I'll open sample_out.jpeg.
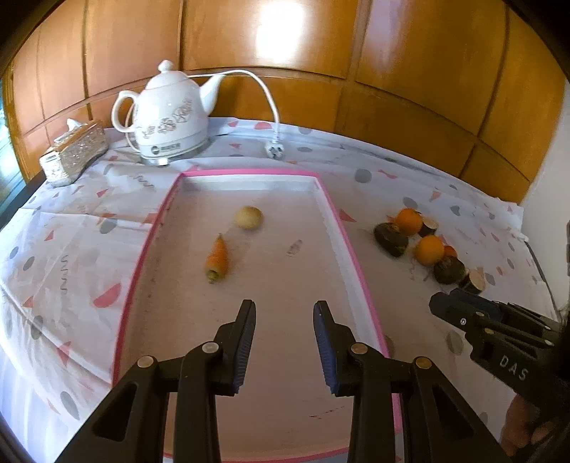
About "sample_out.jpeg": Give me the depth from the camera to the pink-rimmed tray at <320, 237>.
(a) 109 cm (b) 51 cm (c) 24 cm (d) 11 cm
c
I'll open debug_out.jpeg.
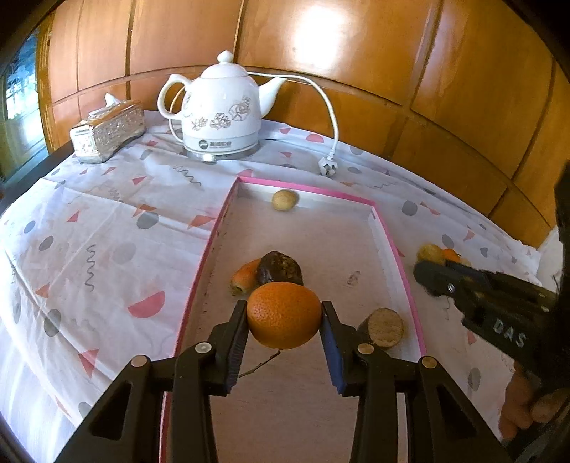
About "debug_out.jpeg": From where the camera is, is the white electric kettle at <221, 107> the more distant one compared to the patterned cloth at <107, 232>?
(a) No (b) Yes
b
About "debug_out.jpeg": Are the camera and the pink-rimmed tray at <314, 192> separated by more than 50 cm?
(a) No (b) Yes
a
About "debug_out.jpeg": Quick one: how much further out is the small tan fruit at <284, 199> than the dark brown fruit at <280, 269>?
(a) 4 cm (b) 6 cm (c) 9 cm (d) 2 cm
c
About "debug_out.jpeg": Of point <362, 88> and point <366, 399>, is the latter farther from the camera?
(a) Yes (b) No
b
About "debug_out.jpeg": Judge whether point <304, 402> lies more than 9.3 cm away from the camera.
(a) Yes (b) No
a
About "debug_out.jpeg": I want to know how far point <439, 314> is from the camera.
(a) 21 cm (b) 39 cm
a
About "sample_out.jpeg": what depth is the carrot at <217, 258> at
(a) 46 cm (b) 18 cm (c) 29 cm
b
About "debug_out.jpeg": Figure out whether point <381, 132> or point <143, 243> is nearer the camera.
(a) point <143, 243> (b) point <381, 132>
a
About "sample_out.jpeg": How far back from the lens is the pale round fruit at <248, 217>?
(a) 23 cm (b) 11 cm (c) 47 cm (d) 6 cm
a
